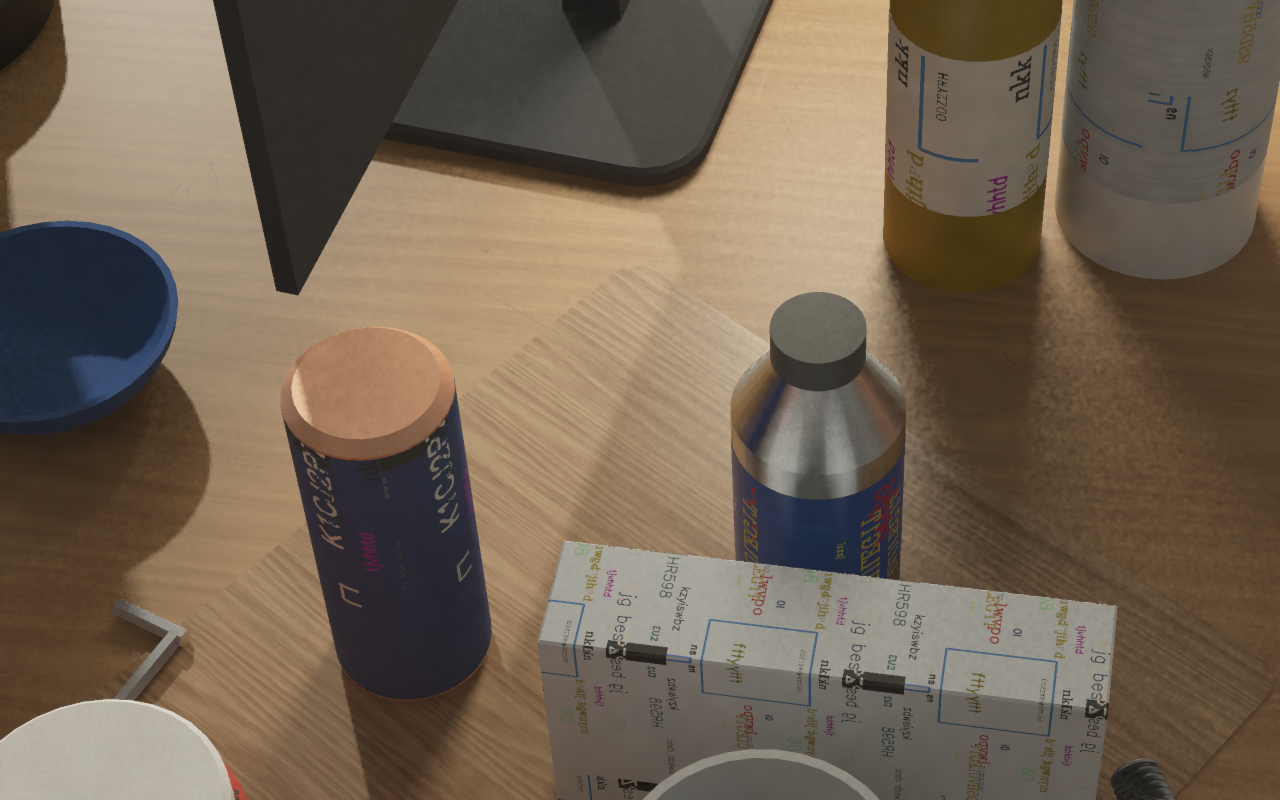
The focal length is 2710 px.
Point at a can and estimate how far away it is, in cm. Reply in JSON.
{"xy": [389, 510], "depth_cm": 82.4}
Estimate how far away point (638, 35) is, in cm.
110.4
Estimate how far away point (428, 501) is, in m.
0.829
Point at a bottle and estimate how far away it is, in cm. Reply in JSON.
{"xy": [819, 446], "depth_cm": 84.6}
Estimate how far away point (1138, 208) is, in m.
0.990
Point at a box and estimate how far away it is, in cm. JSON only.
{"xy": [818, 677], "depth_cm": 79.4}
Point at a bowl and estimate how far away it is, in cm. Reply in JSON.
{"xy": [78, 323], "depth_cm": 102.1}
